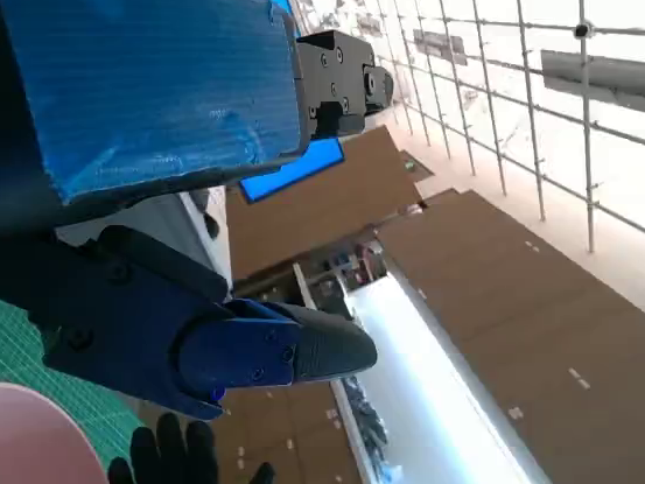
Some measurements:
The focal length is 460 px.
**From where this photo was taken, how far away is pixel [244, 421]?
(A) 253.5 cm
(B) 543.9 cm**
A

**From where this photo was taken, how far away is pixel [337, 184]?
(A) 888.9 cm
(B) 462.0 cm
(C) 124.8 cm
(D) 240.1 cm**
B

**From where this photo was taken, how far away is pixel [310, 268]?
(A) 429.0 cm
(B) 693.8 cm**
A

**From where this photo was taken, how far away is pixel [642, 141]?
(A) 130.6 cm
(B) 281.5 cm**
B

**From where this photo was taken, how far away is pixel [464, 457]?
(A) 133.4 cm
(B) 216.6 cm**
B

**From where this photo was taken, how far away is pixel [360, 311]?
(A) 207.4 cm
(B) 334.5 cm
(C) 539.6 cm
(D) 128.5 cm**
B

